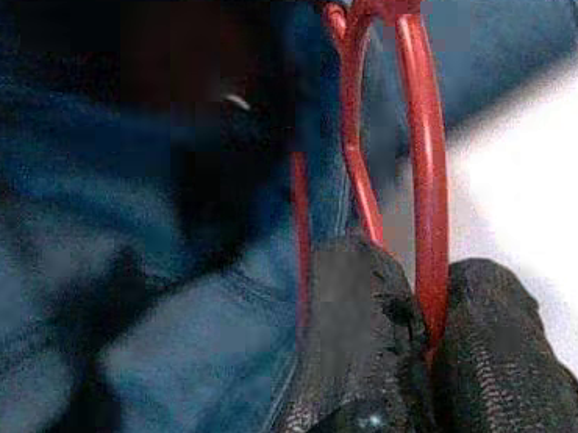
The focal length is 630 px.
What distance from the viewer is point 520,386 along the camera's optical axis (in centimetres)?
6.2

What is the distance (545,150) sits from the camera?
10.50 inches

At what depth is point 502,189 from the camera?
0.27 meters

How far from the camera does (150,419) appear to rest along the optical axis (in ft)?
0.82

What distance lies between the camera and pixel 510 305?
0.07 meters

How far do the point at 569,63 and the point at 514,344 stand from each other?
28.0 centimetres

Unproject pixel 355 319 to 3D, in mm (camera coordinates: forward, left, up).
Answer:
(71, -8, -12)

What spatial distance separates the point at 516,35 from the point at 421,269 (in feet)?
0.88

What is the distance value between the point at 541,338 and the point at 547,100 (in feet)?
0.82

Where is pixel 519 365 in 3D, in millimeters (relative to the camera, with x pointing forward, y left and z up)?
(64, -24, -16)

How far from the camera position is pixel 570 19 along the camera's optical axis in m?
0.31

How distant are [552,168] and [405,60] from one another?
0.646 feet

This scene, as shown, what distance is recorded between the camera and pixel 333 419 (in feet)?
0.20

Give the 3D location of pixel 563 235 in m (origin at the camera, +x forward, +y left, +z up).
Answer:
(0.226, -0.103, -0.007)

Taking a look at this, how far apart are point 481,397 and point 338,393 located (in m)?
0.01

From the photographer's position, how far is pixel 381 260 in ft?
0.27

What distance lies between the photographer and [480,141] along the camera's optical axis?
29.9 centimetres
